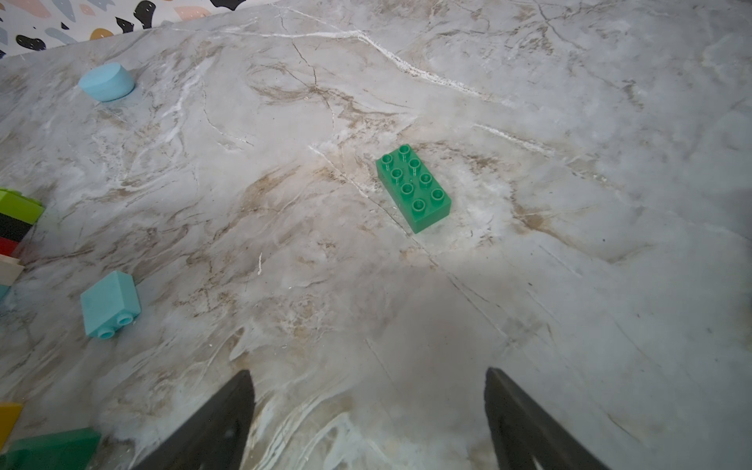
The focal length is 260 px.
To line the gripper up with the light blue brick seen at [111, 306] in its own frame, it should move 8.1 in left and 2.0 in down.
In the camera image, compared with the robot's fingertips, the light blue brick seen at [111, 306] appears higher.
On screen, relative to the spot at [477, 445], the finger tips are higher.
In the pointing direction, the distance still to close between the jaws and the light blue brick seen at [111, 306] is 3.8 in.
